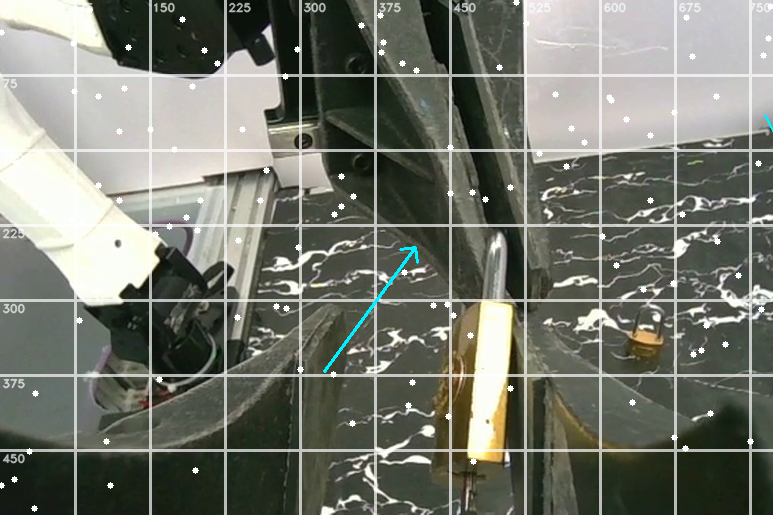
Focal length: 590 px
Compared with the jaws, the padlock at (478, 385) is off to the right.
